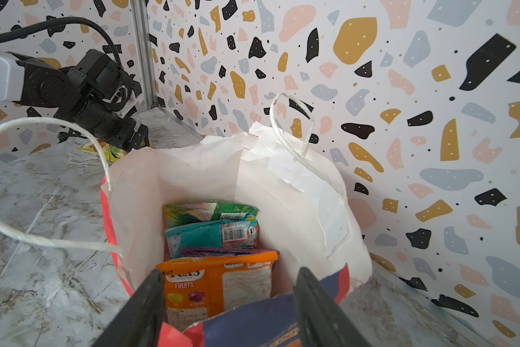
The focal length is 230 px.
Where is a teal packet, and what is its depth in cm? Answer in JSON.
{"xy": [225, 233], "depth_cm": 32.6}
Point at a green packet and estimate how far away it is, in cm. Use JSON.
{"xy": [181, 214], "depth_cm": 32.4}
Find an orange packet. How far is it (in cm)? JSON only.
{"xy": [209, 285], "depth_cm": 25.4}
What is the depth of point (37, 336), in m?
0.32
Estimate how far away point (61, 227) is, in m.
0.43
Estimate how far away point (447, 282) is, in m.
0.38
